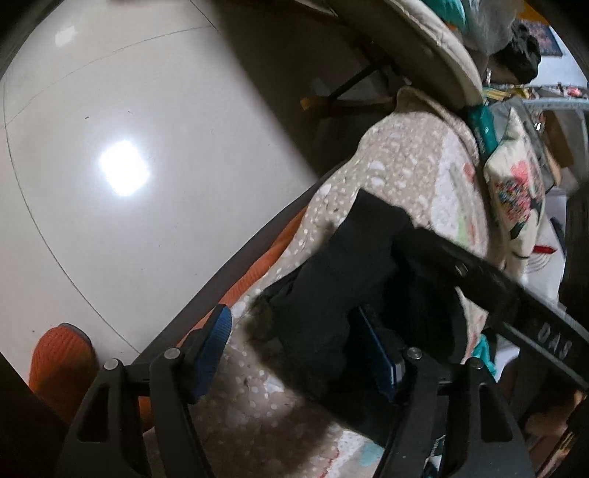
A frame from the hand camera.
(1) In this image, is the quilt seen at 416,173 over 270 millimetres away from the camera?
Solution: No.
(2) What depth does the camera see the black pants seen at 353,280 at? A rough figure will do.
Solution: In camera coordinates, the black pants seen at 353,280 has a depth of 116 millimetres.
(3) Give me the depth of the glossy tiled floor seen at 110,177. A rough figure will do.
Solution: The z-distance from the camera to the glossy tiled floor seen at 110,177 is 291 millimetres.
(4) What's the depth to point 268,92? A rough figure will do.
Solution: Point 268,92 lies at roughly 493 millimetres from the camera.
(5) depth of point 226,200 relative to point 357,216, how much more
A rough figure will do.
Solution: The distance from the camera to point 226,200 exceeds that to point 357,216 by 313 millimetres.
